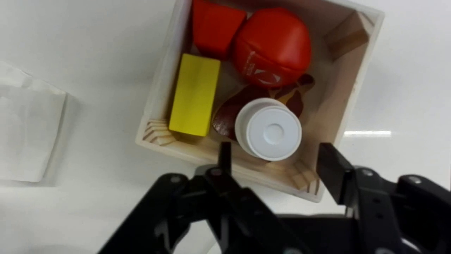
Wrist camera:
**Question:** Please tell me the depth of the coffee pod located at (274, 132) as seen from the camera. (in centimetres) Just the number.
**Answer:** 17.3

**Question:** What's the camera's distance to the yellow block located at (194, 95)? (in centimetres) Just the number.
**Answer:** 20.0

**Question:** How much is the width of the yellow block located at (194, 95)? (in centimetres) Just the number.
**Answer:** 3.1

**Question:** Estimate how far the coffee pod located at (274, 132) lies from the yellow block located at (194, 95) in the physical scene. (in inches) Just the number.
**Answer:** 2.7

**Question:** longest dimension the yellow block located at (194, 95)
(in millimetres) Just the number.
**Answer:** 61

